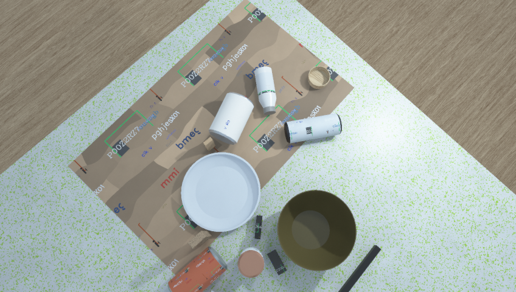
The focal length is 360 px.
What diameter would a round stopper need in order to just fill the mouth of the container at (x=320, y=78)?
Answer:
53 mm
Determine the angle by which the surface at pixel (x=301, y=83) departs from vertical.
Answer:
90 deg
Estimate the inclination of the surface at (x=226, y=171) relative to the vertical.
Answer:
90 deg
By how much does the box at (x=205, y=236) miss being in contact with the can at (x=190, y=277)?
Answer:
14 mm
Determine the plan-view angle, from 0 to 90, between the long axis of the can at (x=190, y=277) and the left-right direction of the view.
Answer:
41 deg
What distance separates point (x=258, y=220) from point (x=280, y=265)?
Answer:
112 mm
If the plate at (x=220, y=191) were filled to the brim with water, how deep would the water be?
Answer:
21 mm
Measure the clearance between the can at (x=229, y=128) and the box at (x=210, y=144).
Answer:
13 mm
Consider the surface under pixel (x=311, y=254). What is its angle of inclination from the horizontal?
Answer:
47 deg
